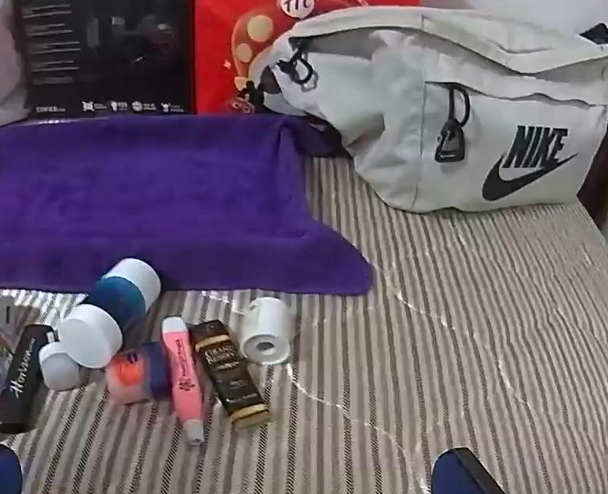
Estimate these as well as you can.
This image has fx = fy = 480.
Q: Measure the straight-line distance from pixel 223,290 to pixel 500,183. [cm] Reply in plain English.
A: Between pixel 223,290 and pixel 500,183, the distance is 27.4 cm.
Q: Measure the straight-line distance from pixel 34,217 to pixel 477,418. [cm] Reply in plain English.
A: Between pixel 34,217 and pixel 477,418, the distance is 38.1 cm.
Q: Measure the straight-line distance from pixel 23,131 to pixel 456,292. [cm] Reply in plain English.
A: Between pixel 23,131 and pixel 456,292, the distance is 44.4 cm.
